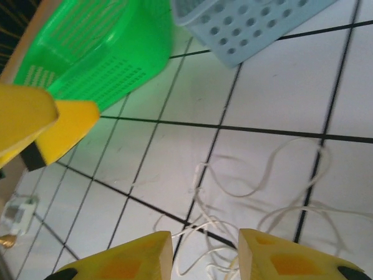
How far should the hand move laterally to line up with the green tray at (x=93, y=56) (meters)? 0.121 meters left or so.
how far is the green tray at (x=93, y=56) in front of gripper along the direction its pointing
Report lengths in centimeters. Around 22.5 centimeters forward.
